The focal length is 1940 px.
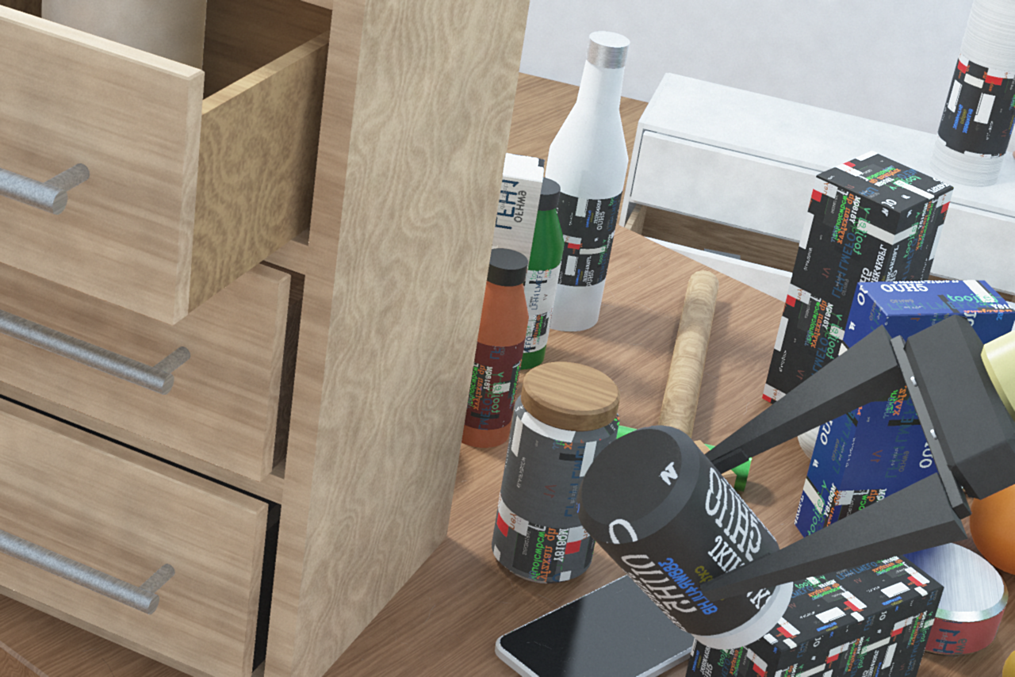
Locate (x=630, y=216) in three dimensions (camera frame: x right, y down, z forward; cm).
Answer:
(16.1, -16.1, 254.9)

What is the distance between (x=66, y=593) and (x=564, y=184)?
528 millimetres

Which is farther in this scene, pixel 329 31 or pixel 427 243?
pixel 427 243

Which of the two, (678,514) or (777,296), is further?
(777,296)

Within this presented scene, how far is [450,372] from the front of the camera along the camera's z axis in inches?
45.20

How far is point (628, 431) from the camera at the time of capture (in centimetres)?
134.1

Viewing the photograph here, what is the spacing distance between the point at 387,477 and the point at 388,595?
0.105 metres

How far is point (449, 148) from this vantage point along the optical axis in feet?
3.372

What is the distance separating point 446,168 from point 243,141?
0.190 meters

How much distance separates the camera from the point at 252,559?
102.5 cm

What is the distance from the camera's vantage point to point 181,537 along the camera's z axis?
3.411 ft

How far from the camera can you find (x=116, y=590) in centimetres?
102.7

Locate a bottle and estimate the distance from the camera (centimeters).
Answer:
(498, 351), 130.7 centimeters

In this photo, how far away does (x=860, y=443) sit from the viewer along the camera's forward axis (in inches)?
48.81

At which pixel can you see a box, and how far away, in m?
[848,246], 1.367 m

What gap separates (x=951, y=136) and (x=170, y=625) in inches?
61.99

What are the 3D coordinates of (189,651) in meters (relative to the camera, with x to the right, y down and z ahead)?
(-0.176, 0.173, 1.073)

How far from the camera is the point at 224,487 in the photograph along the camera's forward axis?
40.38 inches

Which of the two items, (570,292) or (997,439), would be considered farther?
(570,292)
